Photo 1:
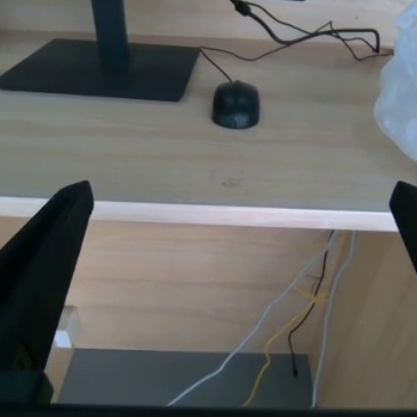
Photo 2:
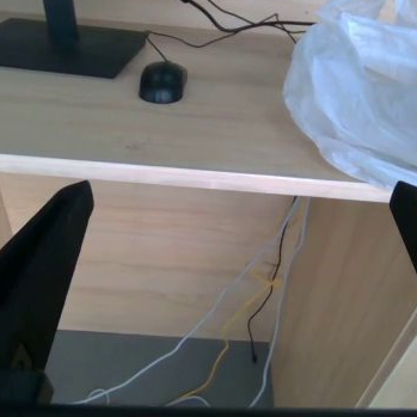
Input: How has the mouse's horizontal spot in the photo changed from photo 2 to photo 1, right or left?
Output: right
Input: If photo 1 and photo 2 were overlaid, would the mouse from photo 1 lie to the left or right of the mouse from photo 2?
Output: right
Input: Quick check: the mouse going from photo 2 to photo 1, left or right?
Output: right
